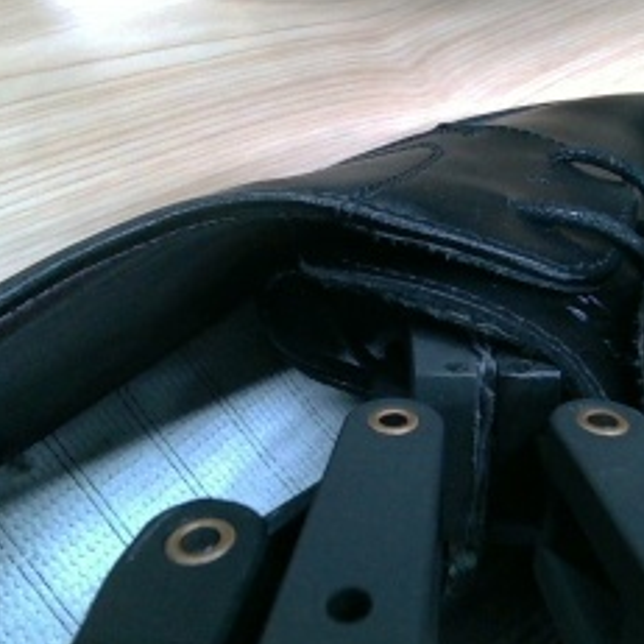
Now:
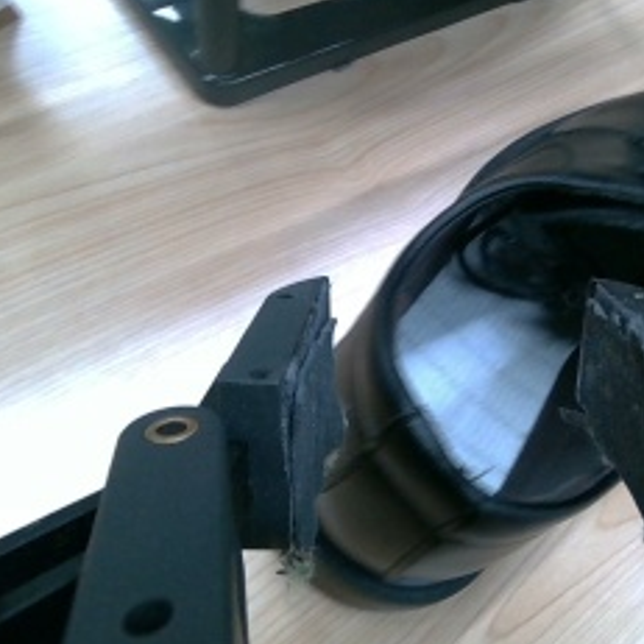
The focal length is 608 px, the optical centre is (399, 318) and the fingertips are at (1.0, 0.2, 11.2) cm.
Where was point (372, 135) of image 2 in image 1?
[436, 34]
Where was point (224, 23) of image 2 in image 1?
out of view
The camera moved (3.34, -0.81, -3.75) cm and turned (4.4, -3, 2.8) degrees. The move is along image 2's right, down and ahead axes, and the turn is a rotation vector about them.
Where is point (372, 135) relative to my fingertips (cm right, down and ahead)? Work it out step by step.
Same point in image 1: (436, 34)
Lens distortion: small
With the camera's turn undone = (436, 34) rotated by (-4.4, 3, -2.8) degrees = (454, 86)
Disparity in x = 454 − 372 = 82 px
Pixels from centre = 454 − 399 = 55 px
Depth = (focal length × move right − pixels from centre × move ahead) / disparity = (608 × 3.34 − 55 × (-3.75)) / 82 = (2030.72 − (-206.25)) / 82 = 2236.97 / 82 = 27.3 cm
Right of the camera = (x − centre x) × depth / focal length = (372 − 399) × 27.3 / 608 = -1.2 cm
Down from the camera = (y − centre y) × depth / focal length = (135 − 318) × 27.3 / 608 = -8.2 cm
Offset = (right, down, depth) − fingertips = (-1.2, -8.2, 27.3) − (1.0, 0.2, 11.2) = (-2.2, -8.4, 16.1) cm
Between the fingers? no
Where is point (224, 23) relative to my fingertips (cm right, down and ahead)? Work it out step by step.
Same point in image 1: out of view, so can't triangulate
Estimated depth ≈ 22.9 cm
Right of the camera = (x − centre x) × depth / focal length = (224 − 399) × 22.9 / 608 = -6.6 cm
Down from the camera = (y − centre y) × depth / focal length = (23 − 318) × 22.9 / 608 = -11.1 cm
Offset = (right, down, depth) − fingertips = (-6.6, -11.1, 22.9) − (1.0, 0.2, 11.2) = (-7.6, -11.3, 11.7) cm
Between the fingers? no
